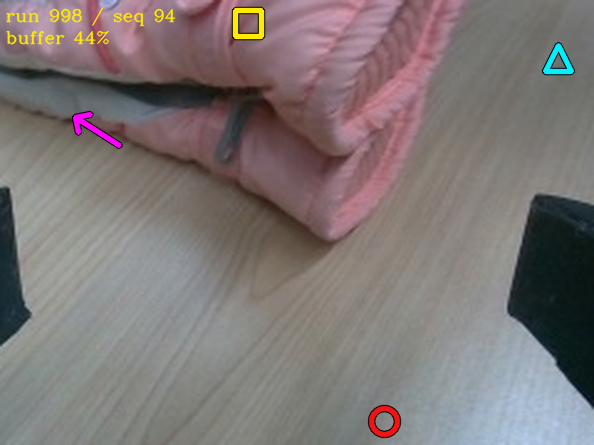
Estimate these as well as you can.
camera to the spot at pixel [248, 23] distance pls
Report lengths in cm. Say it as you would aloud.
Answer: fifteen centimetres
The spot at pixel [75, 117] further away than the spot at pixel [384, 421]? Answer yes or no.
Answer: yes
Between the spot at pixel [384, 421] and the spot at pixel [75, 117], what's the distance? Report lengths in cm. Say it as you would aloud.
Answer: seventeen centimetres
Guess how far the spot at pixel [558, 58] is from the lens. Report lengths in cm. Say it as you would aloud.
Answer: twenty-seven centimetres
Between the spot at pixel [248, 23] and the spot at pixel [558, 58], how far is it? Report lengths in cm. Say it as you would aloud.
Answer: nineteen centimetres
